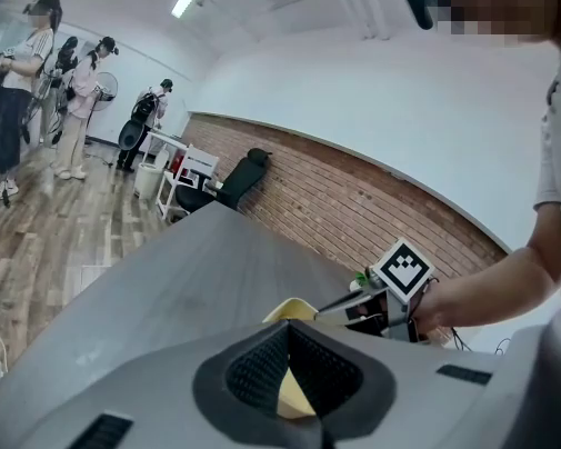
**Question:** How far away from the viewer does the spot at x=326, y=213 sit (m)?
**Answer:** 1.314

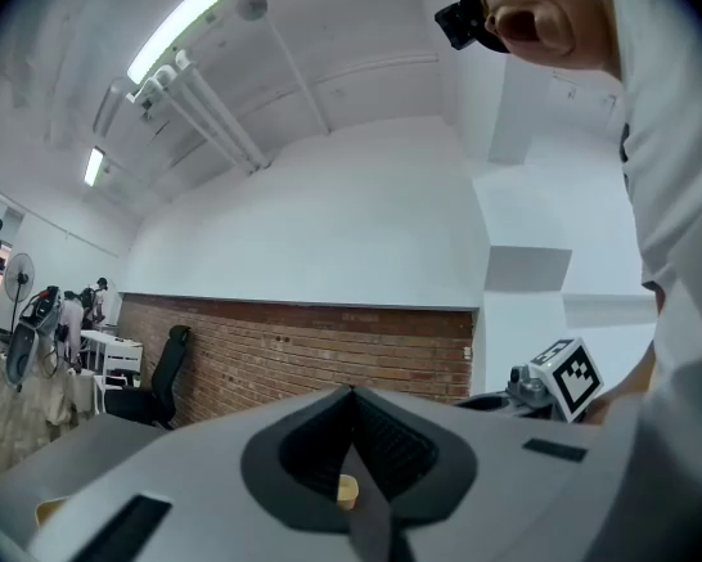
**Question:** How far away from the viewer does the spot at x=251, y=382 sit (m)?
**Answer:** 1.129

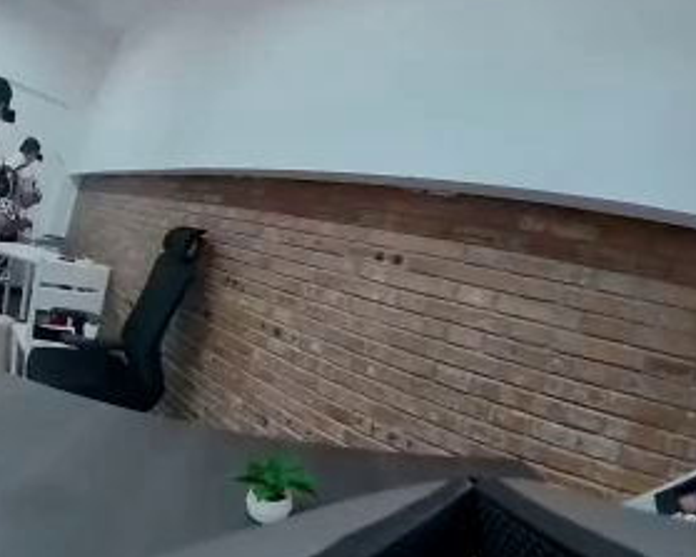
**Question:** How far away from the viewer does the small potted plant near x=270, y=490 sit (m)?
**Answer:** 0.472

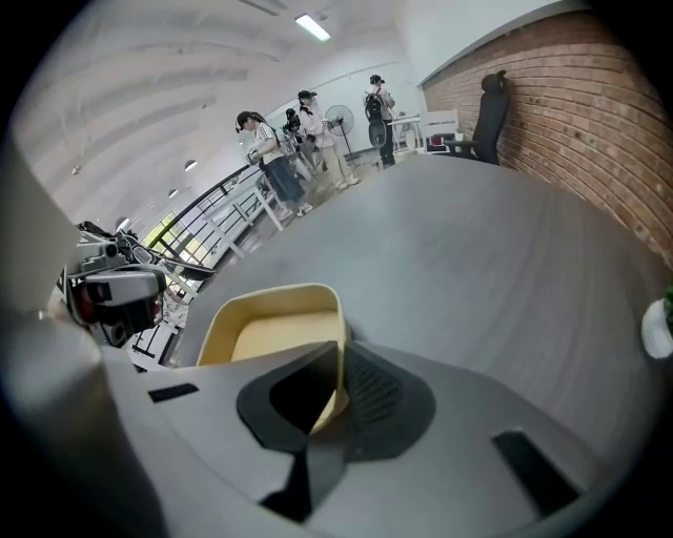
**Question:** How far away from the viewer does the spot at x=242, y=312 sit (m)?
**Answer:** 0.167

